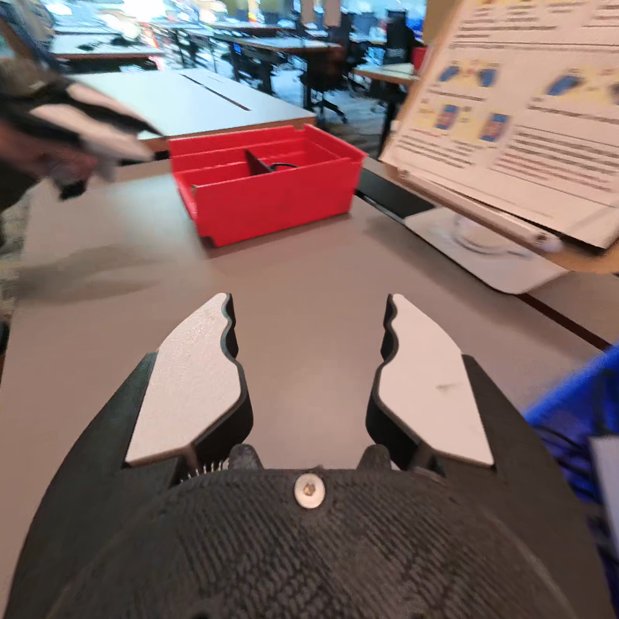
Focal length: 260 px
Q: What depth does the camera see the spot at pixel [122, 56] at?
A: 199.2 cm
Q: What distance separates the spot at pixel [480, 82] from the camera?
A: 31.2 cm
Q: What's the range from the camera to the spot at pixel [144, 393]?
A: 7.4 cm
